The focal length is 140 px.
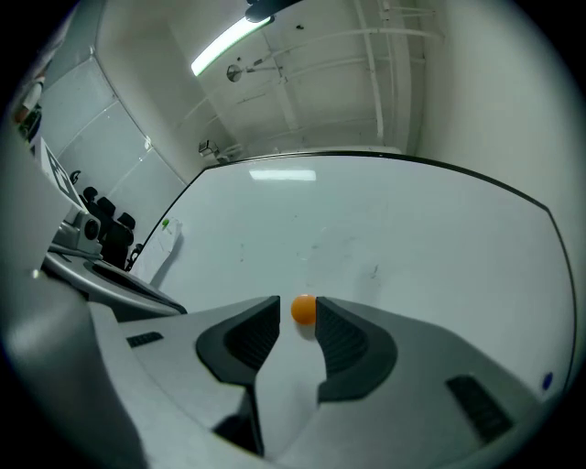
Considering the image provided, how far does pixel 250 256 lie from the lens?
7.41 inches

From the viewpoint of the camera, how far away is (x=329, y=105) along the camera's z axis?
144.1 cm

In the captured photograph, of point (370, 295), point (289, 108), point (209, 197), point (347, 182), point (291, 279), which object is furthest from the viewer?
point (289, 108)

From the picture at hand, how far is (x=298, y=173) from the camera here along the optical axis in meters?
0.265

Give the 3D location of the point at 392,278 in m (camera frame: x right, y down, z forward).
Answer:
(0.100, 0.047, 0.122)

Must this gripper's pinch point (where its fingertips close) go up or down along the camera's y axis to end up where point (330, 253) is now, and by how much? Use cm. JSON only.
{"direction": "up", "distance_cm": 2.9}

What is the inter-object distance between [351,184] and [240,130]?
10.127 feet

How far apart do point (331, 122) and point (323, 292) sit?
223.9 cm

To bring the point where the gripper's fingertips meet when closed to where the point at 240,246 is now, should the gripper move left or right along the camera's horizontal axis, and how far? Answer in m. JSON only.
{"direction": "left", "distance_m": 0.078}

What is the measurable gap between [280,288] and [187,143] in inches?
133.09

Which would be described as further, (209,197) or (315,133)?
(315,133)

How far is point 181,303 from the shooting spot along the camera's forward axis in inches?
6.94

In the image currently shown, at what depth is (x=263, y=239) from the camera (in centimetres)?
19.9

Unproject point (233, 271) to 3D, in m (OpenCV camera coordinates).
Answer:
(-0.087, 0.056, 0.183)

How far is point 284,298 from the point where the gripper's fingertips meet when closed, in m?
0.044

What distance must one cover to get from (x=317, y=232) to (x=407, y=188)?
16.0cm

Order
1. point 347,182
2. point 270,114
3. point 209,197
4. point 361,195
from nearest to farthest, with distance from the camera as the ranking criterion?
point 361,195
point 347,182
point 209,197
point 270,114

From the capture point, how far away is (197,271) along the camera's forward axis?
7.99 inches

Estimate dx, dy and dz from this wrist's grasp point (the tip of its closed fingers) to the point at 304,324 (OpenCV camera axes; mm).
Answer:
(16, 37, 14)

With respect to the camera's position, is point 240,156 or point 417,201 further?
point 240,156

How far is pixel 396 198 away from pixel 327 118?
6.958 feet

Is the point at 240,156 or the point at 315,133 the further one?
the point at 240,156

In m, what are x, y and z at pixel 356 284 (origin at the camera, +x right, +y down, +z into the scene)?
(0.063, 0.054, 0.131)

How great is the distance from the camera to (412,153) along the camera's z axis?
132.6 cm

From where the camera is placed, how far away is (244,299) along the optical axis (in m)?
0.157

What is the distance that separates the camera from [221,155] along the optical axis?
2.304 m

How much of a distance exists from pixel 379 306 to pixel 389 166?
0.761 ft
